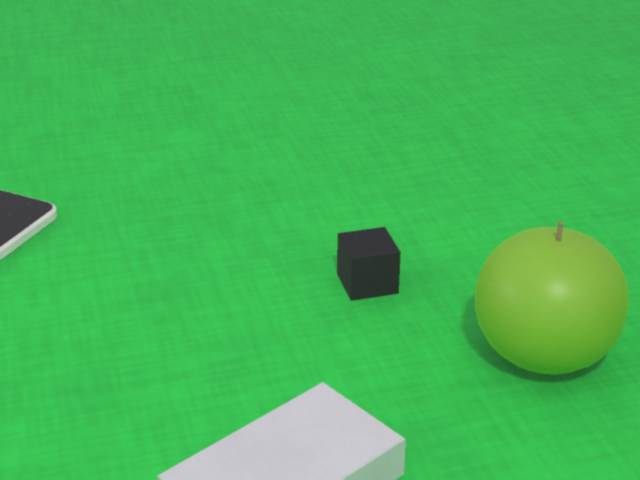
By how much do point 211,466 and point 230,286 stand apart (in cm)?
18.0

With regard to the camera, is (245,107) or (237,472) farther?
(245,107)

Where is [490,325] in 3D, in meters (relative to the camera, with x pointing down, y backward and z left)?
(0.043, -0.573, -0.087)

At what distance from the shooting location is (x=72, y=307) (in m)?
0.646

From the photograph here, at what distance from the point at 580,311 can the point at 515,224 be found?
182mm

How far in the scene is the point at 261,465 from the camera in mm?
500

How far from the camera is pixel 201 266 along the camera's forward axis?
683 millimetres

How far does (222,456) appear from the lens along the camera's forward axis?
505 mm

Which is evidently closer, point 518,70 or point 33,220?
point 33,220

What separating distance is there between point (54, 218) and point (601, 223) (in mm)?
353

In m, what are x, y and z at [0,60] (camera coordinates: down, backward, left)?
(-0.153, -0.962, 0.272)

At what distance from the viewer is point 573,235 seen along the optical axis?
1.892 ft

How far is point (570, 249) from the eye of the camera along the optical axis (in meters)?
0.564

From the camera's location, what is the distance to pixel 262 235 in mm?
715

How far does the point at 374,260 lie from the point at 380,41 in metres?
0.407

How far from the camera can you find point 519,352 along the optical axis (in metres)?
0.567

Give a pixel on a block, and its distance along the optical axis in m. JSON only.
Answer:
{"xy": [368, 263], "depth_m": 0.641}

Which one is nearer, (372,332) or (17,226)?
(372,332)
